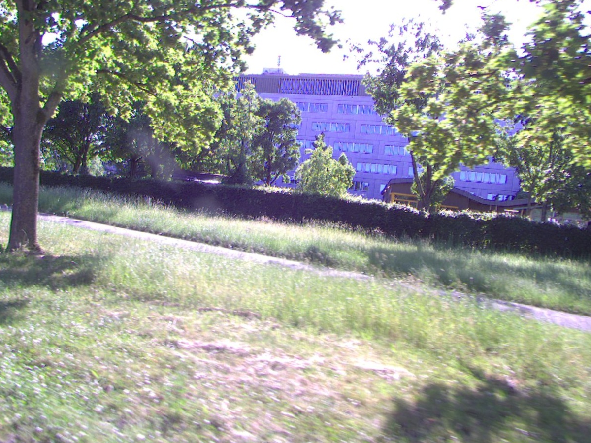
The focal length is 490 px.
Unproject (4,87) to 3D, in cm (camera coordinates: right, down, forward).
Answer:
(-520, -231, 834)

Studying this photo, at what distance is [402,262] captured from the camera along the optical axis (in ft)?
45.9

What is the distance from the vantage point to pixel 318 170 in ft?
112

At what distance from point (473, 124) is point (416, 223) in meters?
21.2

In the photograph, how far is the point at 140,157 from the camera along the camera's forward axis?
4500cm

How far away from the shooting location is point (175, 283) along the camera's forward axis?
6758 mm

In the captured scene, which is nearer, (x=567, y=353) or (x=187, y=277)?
(x=567, y=353)

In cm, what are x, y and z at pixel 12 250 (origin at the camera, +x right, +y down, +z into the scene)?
(-503, 50, 834)

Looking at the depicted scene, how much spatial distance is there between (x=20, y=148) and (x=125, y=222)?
10108 mm

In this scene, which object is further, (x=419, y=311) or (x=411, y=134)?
(x=411, y=134)

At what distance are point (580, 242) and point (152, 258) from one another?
26645 mm

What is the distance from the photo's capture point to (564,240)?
2736 centimetres

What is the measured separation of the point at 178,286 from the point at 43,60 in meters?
4.94

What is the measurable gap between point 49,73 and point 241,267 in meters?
5.91

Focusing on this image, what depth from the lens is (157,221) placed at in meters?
18.1

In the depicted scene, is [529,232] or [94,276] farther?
[529,232]

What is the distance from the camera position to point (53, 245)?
10092 millimetres

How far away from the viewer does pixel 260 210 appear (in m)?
31.4

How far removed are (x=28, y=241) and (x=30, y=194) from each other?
2.72 feet

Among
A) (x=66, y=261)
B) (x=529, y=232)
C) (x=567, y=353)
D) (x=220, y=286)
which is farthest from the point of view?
(x=529, y=232)

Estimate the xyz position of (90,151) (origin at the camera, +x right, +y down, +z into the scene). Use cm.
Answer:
(-2002, -661, 4616)

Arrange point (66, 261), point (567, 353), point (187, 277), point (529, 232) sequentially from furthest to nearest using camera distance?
1. point (529, 232)
2. point (66, 261)
3. point (187, 277)
4. point (567, 353)

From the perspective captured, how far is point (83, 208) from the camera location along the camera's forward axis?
20.8 meters
